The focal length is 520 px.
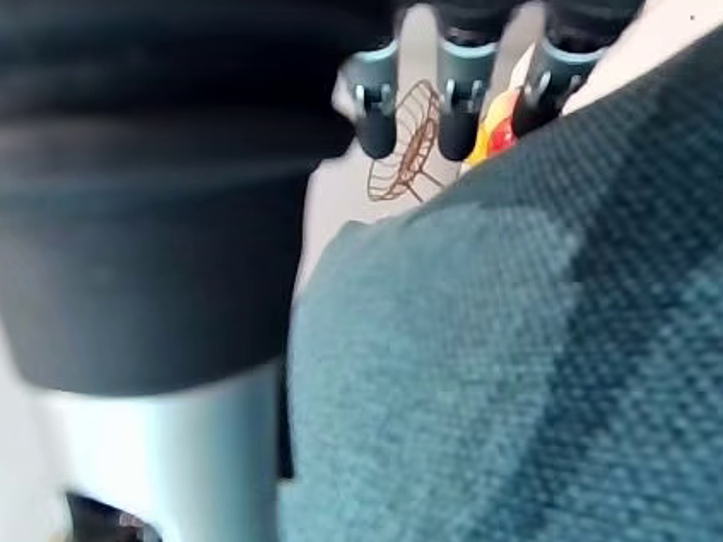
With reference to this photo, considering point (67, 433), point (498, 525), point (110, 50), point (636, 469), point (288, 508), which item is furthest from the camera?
point (288, 508)

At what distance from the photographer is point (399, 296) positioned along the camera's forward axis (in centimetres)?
18.3

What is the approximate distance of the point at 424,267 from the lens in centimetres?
17.8

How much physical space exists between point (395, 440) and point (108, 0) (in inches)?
5.23

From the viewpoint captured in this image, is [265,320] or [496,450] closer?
[265,320]

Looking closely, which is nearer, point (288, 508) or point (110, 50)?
point (110, 50)

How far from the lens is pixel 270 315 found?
0.212 feet

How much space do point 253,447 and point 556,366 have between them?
0.073 m

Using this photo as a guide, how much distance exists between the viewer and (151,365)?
0.061m

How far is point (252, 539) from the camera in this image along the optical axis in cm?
7.0

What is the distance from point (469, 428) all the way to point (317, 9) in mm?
106

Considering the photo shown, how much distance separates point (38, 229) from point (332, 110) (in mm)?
33

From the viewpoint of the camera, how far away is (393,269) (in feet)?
0.642

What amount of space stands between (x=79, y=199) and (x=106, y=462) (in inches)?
1.34

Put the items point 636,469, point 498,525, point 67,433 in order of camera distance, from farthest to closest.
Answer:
point 498,525, point 636,469, point 67,433

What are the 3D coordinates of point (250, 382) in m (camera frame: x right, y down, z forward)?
(-0.014, 0.014, 0.065)

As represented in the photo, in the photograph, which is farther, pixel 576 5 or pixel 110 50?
pixel 576 5

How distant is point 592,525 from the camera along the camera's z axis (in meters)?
0.091

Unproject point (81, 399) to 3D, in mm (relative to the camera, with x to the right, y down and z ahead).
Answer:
(-34, 15, 63)

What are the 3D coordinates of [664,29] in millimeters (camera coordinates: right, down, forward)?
(339, -271, 570)

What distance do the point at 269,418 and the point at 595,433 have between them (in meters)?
0.064

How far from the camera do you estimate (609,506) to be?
0.089 meters

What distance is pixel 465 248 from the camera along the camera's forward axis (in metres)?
0.162
